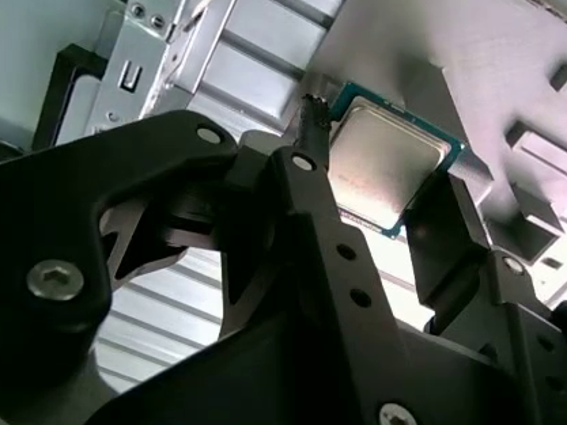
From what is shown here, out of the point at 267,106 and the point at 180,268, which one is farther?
the point at 180,268

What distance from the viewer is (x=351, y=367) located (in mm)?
69

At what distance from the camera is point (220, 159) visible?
10.8 cm

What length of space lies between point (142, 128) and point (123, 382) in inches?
19.78

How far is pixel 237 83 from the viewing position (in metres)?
0.370

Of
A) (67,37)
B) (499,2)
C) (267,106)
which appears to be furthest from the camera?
(267,106)

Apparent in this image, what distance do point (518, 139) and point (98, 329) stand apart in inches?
13.31

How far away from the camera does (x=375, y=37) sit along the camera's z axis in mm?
335

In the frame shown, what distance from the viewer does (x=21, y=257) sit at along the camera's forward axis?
0.234ft

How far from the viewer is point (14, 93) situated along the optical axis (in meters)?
0.215

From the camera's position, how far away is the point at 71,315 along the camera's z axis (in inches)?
2.64

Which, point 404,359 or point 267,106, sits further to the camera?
point 267,106

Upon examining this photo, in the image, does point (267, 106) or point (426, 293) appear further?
point (267, 106)

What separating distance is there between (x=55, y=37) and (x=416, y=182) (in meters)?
0.142

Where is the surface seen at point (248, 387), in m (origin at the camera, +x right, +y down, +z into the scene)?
(-0.004, 0.022, 0.070)

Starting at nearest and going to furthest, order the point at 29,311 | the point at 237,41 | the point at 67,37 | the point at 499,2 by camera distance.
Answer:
the point at 29,311
the point at 67,37
the point at 499,2
the point at 237,41

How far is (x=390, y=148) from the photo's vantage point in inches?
5.70

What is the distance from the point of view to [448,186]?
0.463ft

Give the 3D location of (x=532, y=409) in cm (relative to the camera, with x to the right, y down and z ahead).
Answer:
(3.6, 2.9, 7.6)

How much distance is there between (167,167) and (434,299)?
0.074m

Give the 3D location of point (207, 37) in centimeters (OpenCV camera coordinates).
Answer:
(-4.8, -11.1, 34.4)

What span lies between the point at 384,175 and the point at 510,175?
0.265 metres
